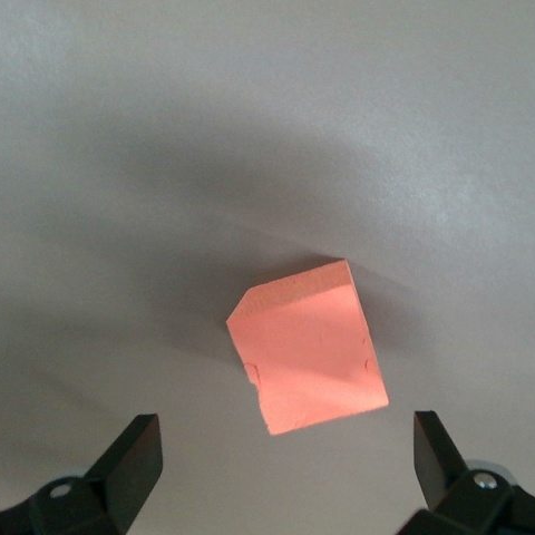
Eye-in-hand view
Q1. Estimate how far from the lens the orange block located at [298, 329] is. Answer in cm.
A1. 19.8 cm

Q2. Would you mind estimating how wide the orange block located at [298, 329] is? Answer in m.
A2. 0.060 m

